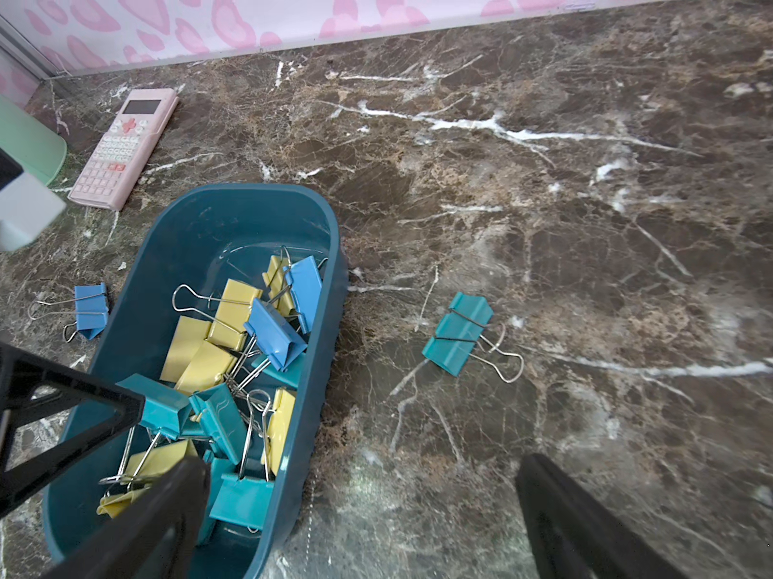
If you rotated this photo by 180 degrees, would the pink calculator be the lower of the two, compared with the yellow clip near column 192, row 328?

yes

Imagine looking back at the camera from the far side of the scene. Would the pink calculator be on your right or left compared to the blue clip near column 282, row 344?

right

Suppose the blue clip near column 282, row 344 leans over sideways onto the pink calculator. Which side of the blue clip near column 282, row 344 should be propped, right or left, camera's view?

left

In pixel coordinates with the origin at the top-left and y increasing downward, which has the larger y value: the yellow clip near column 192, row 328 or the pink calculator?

the yellow clip

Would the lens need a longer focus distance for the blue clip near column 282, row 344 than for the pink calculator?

no

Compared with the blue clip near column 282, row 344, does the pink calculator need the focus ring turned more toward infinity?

yes

